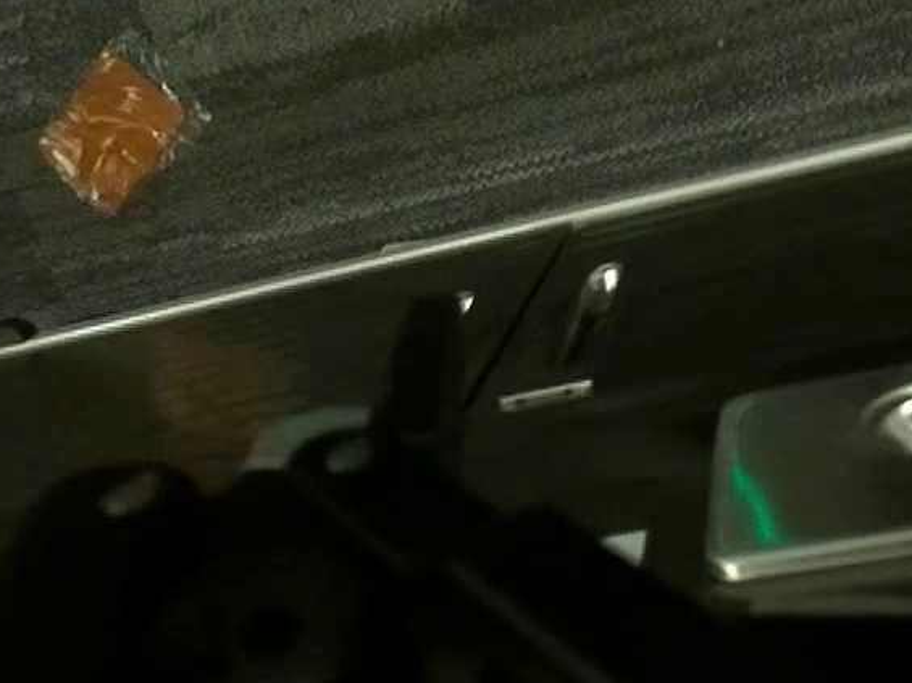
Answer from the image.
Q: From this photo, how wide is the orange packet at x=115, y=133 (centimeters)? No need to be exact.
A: 10 centimeters wide.
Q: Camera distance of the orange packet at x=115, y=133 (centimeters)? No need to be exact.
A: I'd say 112 centimeters.
